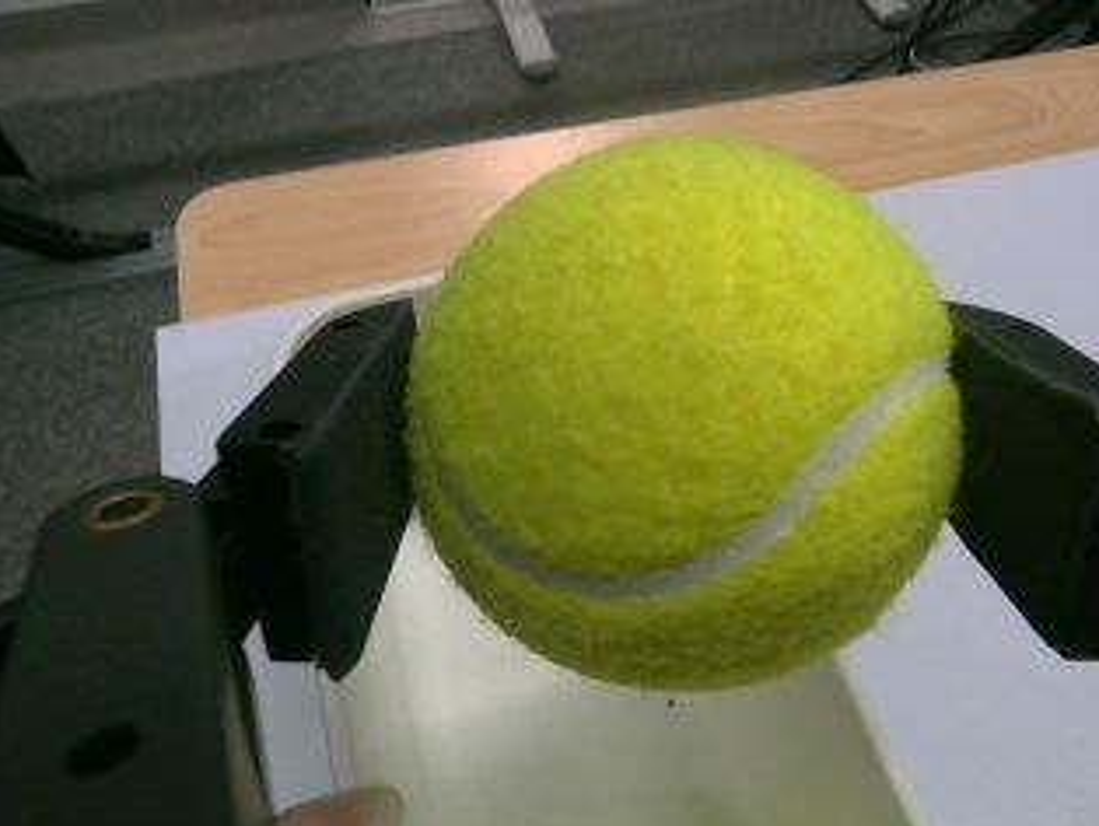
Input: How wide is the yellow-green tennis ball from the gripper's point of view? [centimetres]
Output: Looks like 5.4 cm.
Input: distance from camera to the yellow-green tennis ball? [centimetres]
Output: Somewhere near 6.1 cm.
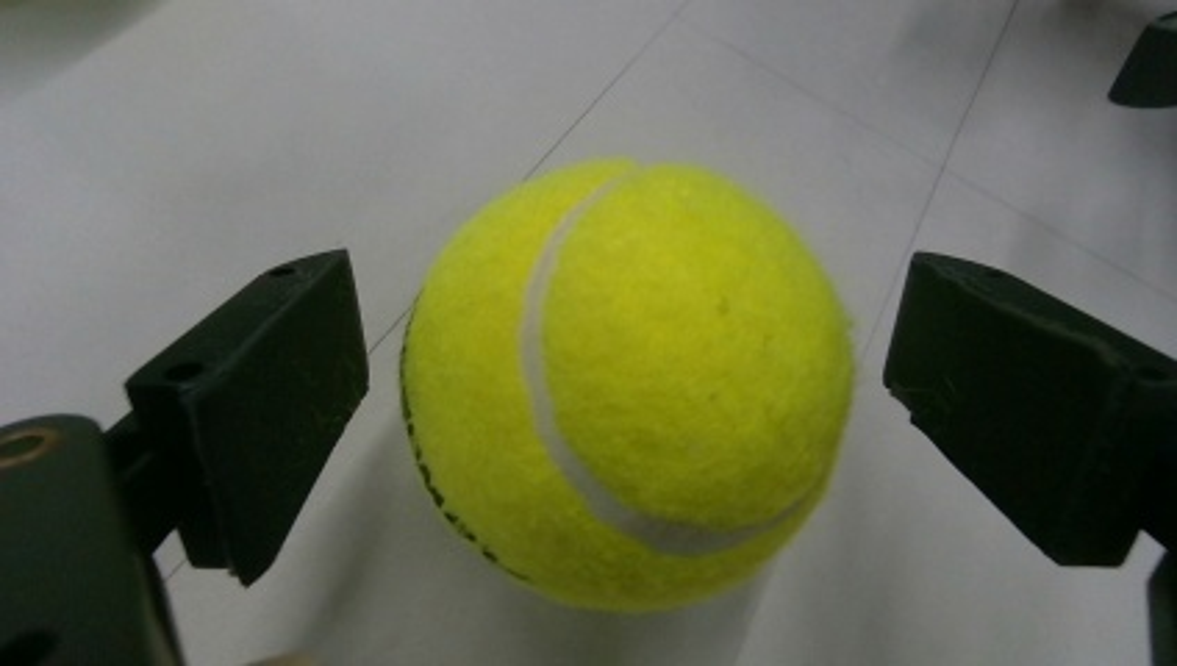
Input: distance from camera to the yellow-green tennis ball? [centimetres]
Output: Somewhere near 6.3 cm.
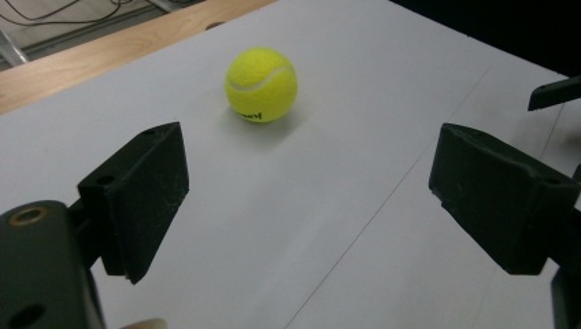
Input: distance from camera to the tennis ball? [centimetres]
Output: Somewhere near 24.1 cm.
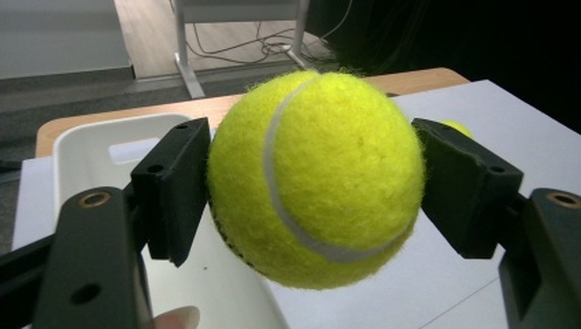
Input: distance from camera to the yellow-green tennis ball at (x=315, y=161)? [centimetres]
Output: Somewhere near 6.0 cm.
